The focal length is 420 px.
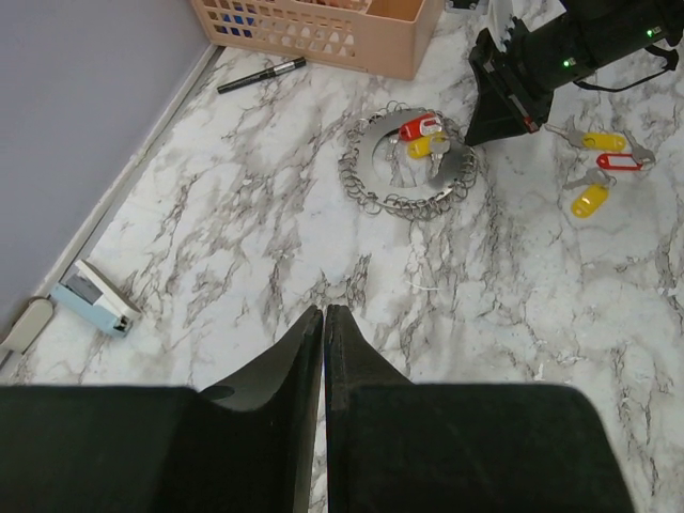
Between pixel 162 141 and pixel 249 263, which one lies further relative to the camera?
pixel 162 141

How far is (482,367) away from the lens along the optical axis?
0.410 metres

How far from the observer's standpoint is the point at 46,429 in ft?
0.103

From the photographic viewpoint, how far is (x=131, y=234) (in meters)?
0.517

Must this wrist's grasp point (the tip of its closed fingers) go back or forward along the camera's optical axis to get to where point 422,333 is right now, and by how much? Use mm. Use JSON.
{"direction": "forward", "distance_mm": 280}

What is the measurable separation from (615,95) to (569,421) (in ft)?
2.024

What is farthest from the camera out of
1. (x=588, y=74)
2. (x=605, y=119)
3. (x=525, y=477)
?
(x=605, y=119)

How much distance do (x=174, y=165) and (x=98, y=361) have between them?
0.260m

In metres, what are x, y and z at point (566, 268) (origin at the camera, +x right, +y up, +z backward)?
(0.232, -0.007, -0.438)

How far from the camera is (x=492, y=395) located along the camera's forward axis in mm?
33

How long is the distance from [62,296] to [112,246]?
8.2 cm

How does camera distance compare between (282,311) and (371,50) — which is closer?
(282,311)

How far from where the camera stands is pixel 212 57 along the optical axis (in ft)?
2.054

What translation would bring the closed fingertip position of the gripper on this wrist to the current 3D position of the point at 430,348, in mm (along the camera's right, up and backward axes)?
(92, -69, -273)

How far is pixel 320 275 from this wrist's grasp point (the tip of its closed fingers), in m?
0.318

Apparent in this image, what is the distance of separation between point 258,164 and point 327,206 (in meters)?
0.114

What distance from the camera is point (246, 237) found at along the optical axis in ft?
1.627

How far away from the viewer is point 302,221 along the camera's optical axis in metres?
0.495

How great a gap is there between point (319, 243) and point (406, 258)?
0.101 metres

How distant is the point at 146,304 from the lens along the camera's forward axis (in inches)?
18.82

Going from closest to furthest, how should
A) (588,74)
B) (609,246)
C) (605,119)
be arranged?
(588,74)
(609,246)
(605,119)

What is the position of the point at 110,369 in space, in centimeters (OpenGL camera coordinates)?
(-25.6, -11.6, -45.3)

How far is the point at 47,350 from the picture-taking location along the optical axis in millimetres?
470

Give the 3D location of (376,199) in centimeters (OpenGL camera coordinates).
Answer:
(3.6, 7.4, -49.6)

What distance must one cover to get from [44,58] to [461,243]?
1.577ft

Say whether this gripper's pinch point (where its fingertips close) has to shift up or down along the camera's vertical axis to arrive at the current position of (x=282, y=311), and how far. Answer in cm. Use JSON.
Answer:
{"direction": "down", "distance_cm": 3.5}

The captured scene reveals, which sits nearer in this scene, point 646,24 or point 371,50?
point 646,24
